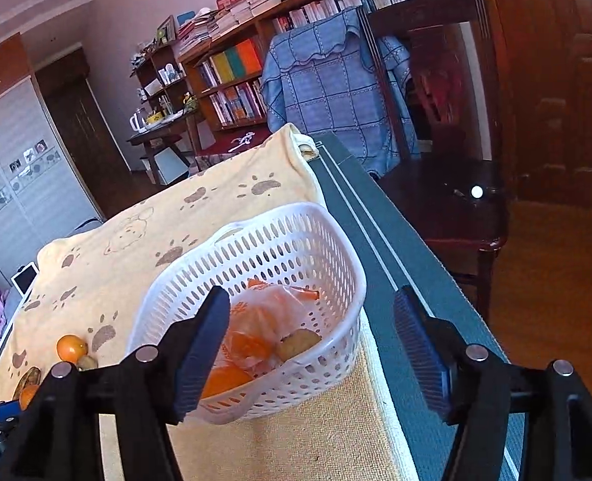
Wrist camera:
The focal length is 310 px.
Q: please estimate depth for the point at (353, 25)
A: The depth is 77.5 cm.
Q: Camera-to-point at (93, 332) range?
A: The camera is 34.0 cm from the point at (93, 332).
Q: Tell me how far it is between the point at (93, 332) and the point at (510, 153).
A: My estimate is 148.0 cm.
Q: What depth would a depth sensor at the camera report for the point at (142, 111)?
A: 226.0 cm.
Q: How far away from the viewer does the point at (551, 267) sit?
A: It's about 87.0 cm away.
Q: Measure how far the point at (353, 25) and the point at (397, 244) are from each other.
A: I get 80.9 cm.
